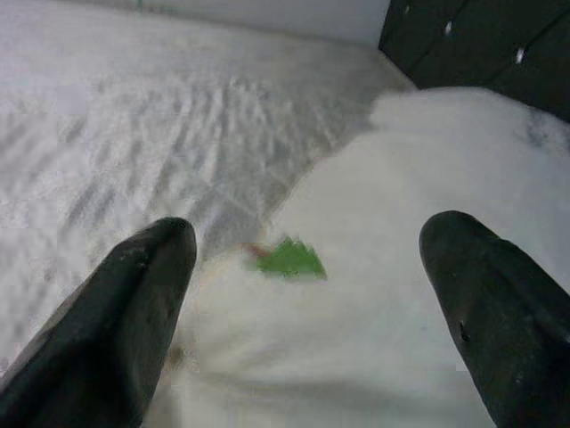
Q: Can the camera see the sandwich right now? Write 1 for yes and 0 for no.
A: 0
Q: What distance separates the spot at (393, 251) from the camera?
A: Roughly 21.9 centimeters
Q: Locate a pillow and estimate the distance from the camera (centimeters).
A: (427, 178), 27.0 centimeters
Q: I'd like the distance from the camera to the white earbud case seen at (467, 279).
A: This photo doesn't show any white earbud case.
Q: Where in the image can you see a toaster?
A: There isn't a toaster in this view.
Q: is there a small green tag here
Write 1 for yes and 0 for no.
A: 1
